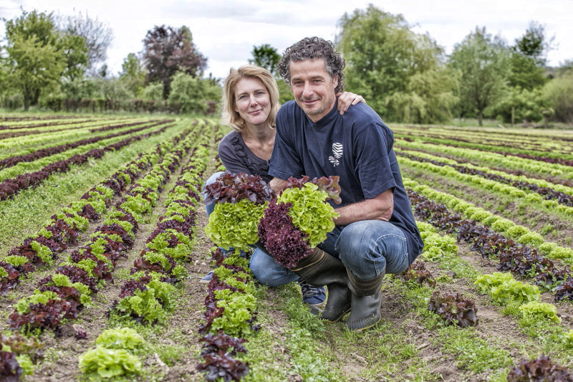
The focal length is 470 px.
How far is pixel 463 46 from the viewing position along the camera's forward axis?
6097 centimetres

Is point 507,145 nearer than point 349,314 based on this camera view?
No

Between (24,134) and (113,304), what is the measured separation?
2386 centimetres

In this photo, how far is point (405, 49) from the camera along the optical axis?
2312 inches

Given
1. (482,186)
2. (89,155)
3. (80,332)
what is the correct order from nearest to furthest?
(80,332), (482,186), (89,155)

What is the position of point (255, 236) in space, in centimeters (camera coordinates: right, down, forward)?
(-31, 45, 472)

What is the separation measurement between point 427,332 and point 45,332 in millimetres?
3580

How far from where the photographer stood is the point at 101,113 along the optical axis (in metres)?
57.6

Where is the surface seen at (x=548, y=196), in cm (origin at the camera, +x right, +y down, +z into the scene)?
(633, 14, 1148)

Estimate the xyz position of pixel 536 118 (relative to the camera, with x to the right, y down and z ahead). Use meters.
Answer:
(32.89, -9.53, 62.56)

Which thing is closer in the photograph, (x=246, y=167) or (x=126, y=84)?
(x=246, y=167)

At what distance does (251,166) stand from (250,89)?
0.94 meters

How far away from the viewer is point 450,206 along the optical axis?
36.8 ft

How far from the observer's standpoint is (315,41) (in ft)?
14.9

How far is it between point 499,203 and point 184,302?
351 inches

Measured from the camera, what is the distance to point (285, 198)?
170 inches

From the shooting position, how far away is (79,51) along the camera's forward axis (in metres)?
67.1

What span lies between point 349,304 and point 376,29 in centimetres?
6044

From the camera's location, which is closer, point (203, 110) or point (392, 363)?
point (392, 363)

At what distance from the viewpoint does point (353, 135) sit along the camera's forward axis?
4.49m

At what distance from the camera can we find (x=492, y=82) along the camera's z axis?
189 ft

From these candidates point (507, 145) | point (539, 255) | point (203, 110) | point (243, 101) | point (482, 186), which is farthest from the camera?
point (203, 110)

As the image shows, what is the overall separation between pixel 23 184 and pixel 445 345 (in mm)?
9575
